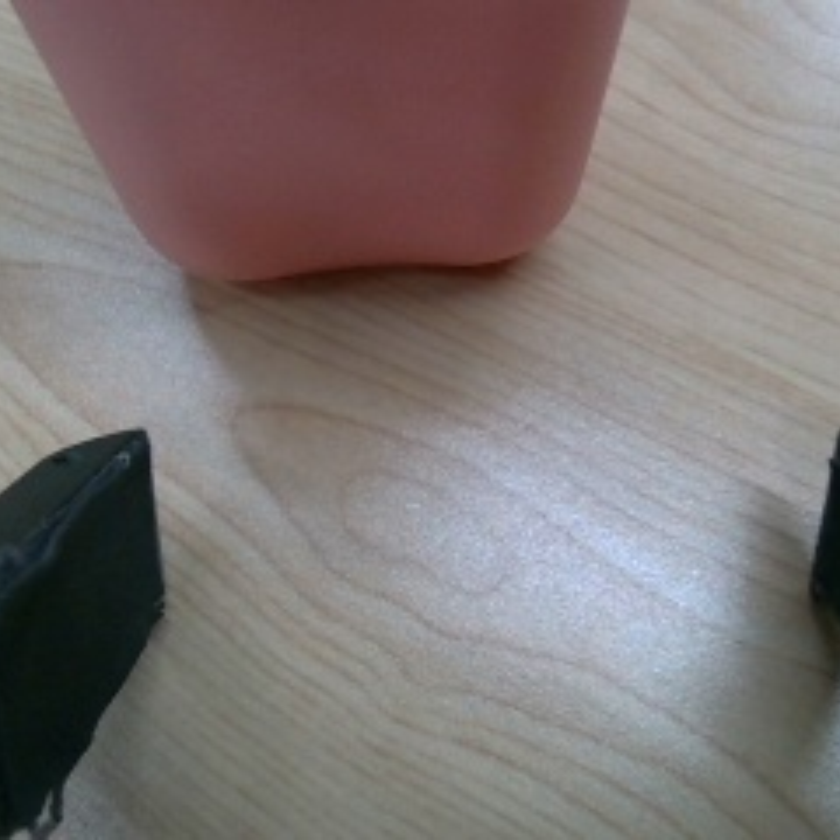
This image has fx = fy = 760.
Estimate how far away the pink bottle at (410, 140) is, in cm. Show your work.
Actual size ≈ 6.0 cm
Endpoints: (92, 140), (589, 140)
Size in pixels = 589 − 92 = 497 px
Depth = focal length × actual size / size in pixels = 760 × 6.0 / 497 = 9.2 cm
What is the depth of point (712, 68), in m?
0.14
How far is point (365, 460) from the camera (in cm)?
10.9
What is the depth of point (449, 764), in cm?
9.3
